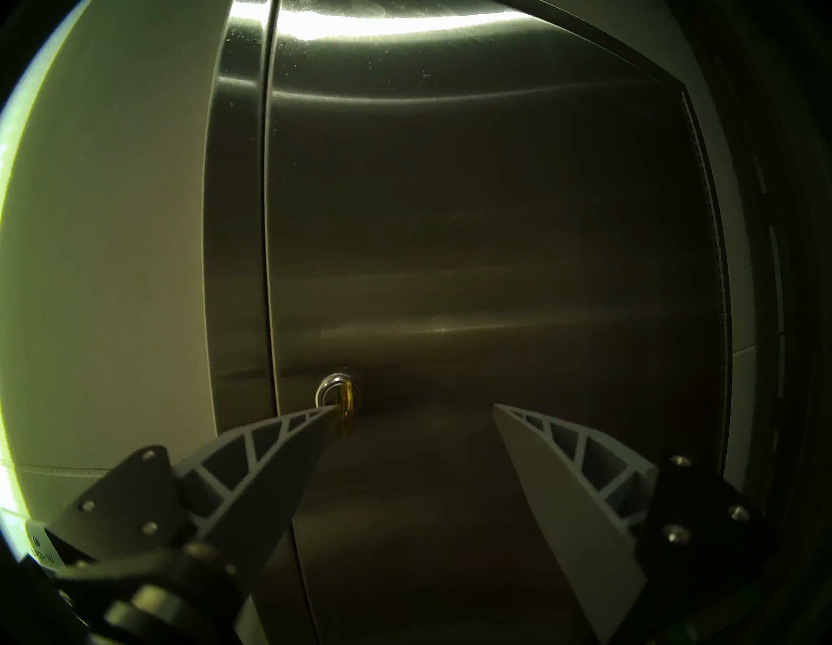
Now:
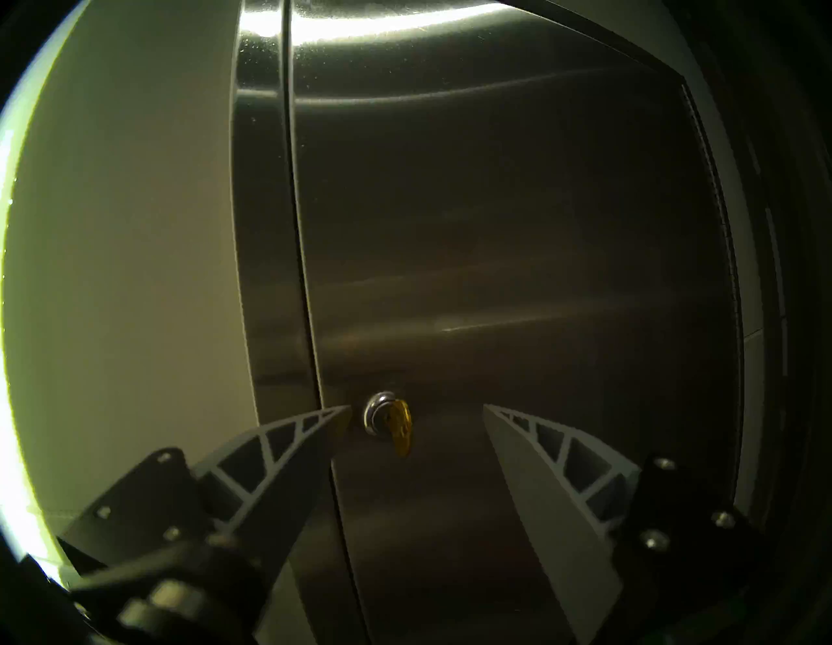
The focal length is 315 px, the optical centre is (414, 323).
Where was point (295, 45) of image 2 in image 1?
[279, 35]
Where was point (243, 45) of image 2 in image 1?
[230, 34]
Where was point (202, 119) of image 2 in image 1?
[185, 102]
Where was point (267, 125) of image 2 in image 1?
[244, 110]
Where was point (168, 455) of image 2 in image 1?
on the gripper
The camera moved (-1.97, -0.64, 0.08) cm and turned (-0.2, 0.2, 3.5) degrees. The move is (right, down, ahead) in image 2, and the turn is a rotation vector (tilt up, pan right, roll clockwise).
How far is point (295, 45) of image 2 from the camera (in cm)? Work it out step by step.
In image 1: (279, 35)
Lens distortion: too large to triangulate
Depth ≈ 13.0 cm
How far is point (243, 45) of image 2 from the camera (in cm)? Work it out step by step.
In image 1: (230, 34)
Lens distortion: too large to triangulate
Depth ≈ 12.2 cm
